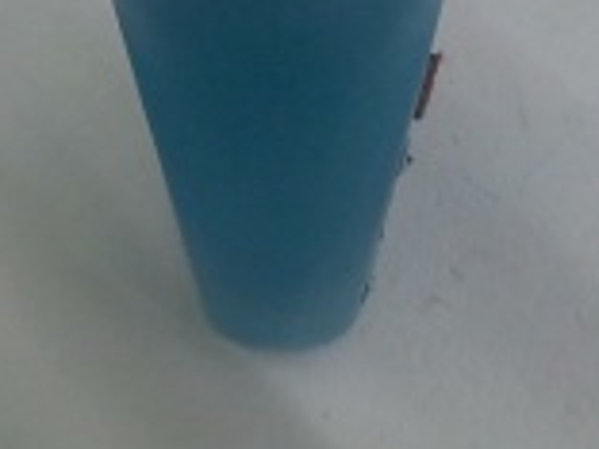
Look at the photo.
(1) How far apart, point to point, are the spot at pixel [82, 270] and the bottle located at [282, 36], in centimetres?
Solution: 15.2 cm.
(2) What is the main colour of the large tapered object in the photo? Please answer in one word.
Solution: Blue
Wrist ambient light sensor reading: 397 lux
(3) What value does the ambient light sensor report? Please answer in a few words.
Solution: 397 lux
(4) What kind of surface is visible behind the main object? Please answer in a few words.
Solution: A plain, pale surface
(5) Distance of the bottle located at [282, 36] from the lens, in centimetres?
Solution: 8.7 cm.
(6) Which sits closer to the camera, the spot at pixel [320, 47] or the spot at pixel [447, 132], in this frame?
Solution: The spot at pixel [320, 47].
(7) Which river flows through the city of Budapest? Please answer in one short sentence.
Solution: The Danube flows through Budapest.
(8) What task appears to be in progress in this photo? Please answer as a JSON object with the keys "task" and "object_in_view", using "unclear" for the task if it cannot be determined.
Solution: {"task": "unclear", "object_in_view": "tapered object with a rounded end"}
